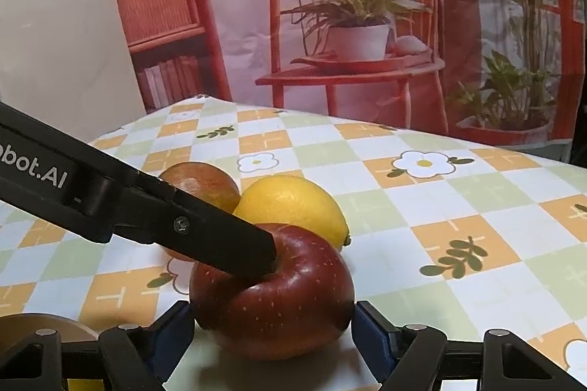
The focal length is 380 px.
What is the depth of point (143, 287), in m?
0.232
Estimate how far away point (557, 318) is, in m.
0.153
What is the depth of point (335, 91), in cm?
85.3
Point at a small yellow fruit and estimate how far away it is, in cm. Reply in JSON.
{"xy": [286, 200], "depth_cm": 19.8}
